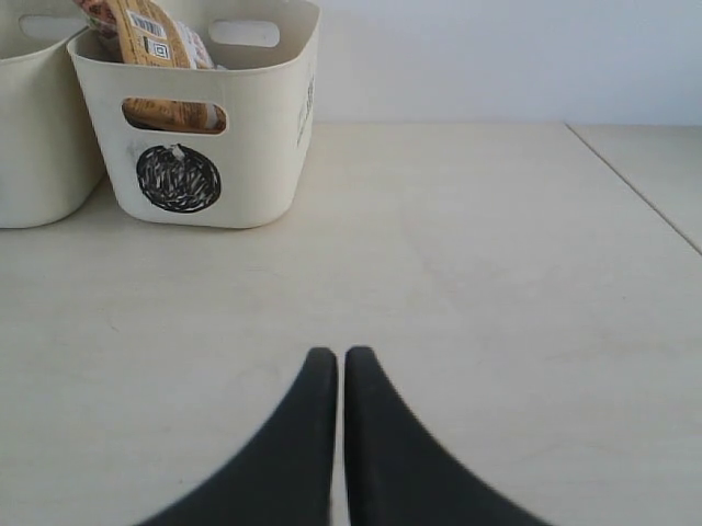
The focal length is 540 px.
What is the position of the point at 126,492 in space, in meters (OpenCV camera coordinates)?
(-0.114, 0.129, 0.278)

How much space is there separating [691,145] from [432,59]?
32.8 centimetres

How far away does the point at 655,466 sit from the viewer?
0.304 m

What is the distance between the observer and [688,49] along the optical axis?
640mm

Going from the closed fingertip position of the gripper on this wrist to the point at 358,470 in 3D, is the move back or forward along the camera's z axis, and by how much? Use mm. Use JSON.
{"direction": "back", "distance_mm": 41}

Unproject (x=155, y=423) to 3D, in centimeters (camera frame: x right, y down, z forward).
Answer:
(-11.1, 10.5, 31.2)

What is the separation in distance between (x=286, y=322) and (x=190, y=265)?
10.2 centimetres

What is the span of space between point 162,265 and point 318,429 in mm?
373

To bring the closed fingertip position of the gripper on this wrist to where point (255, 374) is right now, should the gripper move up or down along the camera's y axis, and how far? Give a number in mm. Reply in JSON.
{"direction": "down", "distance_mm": 53}

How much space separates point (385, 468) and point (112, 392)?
302mm

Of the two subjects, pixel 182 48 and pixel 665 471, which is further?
pixel 182 48

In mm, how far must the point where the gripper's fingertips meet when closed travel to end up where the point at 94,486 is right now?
227

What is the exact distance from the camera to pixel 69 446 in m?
0.298

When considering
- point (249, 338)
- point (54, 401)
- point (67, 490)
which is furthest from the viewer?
point (249, 338)

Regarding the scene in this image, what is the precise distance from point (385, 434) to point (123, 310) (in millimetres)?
346

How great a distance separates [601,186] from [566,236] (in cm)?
11.3

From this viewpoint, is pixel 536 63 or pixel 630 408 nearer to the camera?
pixel 630 408

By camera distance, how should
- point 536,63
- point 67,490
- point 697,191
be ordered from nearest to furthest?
point 67,490 → point 697,191 → point 536,63

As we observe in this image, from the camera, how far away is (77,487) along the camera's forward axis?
28.0 centimetres

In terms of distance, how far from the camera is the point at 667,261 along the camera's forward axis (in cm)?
46.1

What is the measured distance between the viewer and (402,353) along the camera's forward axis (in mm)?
362

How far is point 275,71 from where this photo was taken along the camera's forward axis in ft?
1.281

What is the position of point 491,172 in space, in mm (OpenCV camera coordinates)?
(152, -72, 578)

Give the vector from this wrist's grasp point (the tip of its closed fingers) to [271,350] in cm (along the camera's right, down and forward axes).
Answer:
(-5.1, 4.1, 24.0)

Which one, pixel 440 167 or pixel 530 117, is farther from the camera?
pixel 530 117

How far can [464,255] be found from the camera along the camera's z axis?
45.5 centimetres

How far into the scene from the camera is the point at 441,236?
47.7 cm
